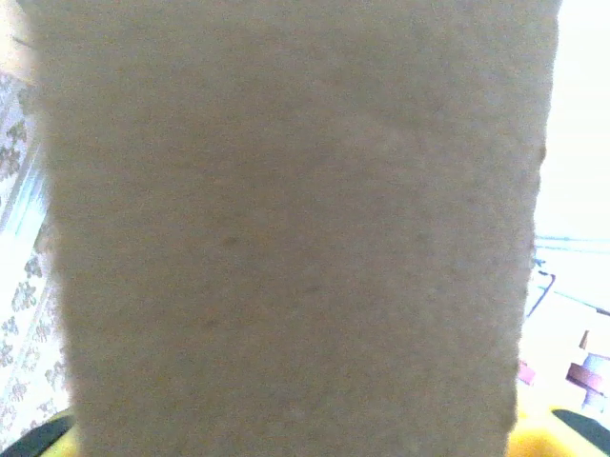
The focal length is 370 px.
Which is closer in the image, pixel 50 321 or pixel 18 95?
pixel 18 95

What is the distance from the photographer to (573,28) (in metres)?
0.089

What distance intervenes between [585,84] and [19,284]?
993 mm

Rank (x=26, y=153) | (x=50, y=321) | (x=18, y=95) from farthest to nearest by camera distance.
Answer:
(x=50, y=321) → (x=26, y=153) → (x=18, y=95)

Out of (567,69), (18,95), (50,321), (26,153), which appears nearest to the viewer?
(567,69)

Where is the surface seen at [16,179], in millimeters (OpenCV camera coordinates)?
(-581, -97, 734)

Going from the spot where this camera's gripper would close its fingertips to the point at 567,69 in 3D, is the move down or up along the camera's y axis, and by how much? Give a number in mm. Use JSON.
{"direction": "up", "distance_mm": 80}

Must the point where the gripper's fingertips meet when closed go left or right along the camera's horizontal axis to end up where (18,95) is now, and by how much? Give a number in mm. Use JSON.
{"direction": "left", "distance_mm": 525}

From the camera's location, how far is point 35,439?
0.059 m

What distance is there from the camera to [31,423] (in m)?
0.797

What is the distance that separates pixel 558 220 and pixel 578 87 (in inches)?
6.88

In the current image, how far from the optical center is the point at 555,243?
1.073 ft

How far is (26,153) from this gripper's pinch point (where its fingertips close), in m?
0.871

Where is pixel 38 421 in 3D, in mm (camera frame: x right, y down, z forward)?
(-583, 419, 798)

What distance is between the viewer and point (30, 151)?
741 millimetres

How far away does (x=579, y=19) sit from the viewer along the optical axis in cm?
8.6

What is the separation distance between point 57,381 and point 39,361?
58 mm

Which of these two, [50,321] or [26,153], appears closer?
[26,153]

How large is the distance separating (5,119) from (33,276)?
0.332 metres

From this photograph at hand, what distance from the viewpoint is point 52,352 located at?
2.622 ft

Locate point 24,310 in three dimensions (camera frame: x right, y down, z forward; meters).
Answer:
(-0.611, 0.178, 0.793)

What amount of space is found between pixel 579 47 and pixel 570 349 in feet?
2.216

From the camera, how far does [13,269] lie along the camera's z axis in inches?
30.69

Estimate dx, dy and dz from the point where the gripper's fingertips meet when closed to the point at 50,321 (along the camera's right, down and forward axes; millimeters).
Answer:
(-560, 167, 705)

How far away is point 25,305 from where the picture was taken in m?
0.793

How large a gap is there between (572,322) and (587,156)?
0.631 meters
